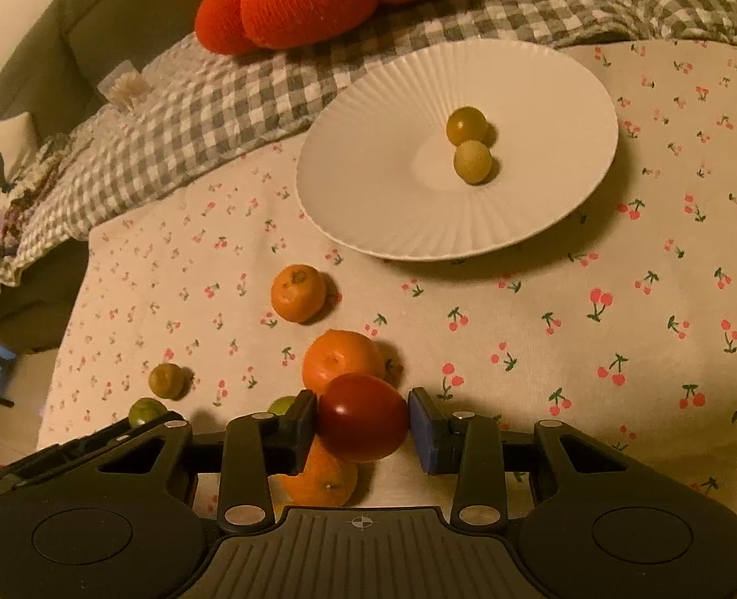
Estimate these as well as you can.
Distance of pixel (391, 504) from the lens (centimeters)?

About 17.4 centimeters

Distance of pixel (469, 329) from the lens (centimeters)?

About 20.0 centimeters

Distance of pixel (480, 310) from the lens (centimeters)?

About 20.3 centimeters

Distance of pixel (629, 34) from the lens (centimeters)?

About 22.3 centimeters

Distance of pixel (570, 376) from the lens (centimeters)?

About 16.8 centimeters

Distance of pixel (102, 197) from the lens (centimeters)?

About 43.6 centimeters

